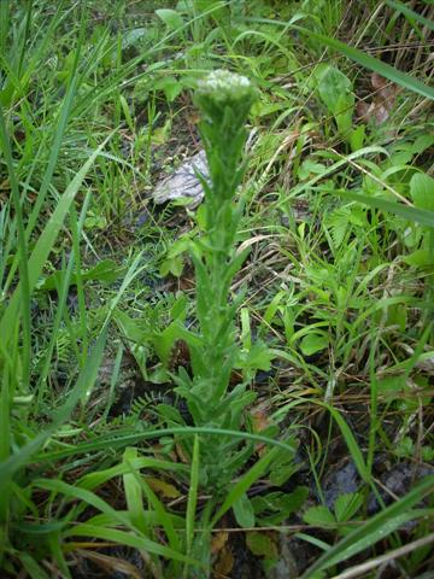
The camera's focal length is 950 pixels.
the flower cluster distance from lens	554 mm
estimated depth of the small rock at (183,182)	934 mm
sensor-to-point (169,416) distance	674 mm
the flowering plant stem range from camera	603 mm
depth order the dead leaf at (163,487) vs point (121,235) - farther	point (121,235)
